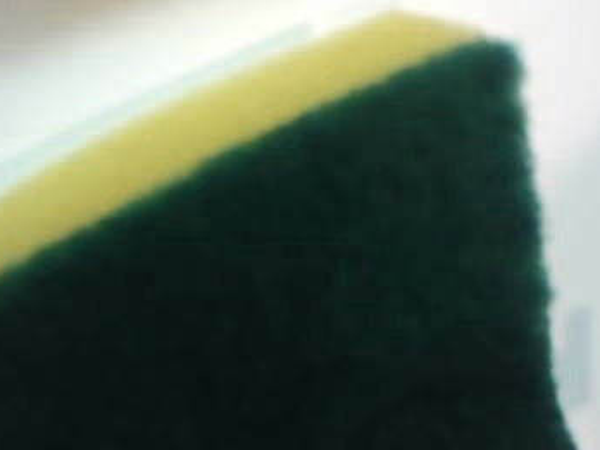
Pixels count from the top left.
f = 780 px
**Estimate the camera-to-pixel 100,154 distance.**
Roughly 0.088 meters

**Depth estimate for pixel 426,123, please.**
Roughly 0.090 meters

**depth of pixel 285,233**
Roughly 0.084 meters

